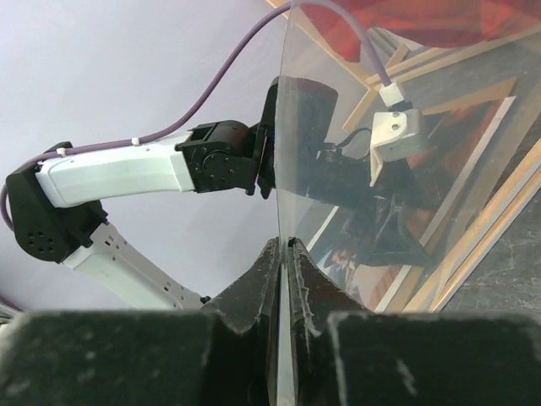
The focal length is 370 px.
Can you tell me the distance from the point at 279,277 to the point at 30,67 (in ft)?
2.934

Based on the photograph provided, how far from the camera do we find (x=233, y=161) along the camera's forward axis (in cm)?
38.1

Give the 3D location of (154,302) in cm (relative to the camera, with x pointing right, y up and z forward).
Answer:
(-16.6, -14.3, 53.1)

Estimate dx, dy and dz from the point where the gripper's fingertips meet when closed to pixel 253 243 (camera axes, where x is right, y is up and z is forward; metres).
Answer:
(-0.048, -0.084, 0.774)

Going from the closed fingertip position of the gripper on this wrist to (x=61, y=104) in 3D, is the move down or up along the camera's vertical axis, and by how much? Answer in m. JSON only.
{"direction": "up", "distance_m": 0.228}

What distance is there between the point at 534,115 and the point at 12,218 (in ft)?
2.071

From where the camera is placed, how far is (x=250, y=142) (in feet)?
1.330

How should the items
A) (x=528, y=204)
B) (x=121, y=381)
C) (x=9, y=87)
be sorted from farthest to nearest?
(x=9, y=87), (x=528, y=204), (x=121, y=381)

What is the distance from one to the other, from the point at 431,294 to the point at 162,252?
66.0cm

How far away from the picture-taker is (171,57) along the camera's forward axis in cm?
83.4

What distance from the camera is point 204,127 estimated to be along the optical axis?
0.413 m

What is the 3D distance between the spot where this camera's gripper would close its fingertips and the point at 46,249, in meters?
0.418

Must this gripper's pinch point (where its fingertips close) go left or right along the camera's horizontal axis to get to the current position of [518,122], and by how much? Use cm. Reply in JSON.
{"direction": "right", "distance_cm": 26.4}

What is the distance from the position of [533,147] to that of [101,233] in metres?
0.519

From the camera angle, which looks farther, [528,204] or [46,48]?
[46,48]

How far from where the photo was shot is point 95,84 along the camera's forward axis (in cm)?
80.8

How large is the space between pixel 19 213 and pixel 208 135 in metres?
0.246

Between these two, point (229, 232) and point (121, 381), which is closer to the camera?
point (121, 381)

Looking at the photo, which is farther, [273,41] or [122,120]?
[273,41]

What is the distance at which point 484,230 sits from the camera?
35.4cm

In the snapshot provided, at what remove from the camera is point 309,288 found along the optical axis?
9.0cm

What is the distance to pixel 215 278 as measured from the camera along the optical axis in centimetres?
91.4

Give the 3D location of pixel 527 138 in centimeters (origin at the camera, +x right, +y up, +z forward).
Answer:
(28.0, 7.0, 38.2)

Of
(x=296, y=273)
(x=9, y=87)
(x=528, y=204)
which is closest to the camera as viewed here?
(x=296, y=273)

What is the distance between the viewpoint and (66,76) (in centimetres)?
79.5

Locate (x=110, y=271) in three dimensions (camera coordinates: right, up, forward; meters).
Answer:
(-0.217, -0.094, 0.505)

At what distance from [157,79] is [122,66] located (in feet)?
0.247
